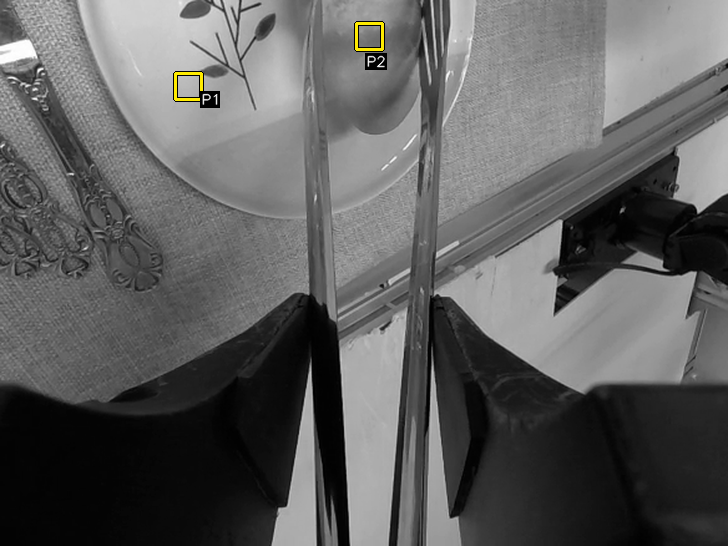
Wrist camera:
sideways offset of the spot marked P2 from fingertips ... left by 0.004 m
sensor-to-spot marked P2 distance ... 0.212 m
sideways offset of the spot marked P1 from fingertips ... left by 0.086 m
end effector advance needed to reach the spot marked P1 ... 0.114 m
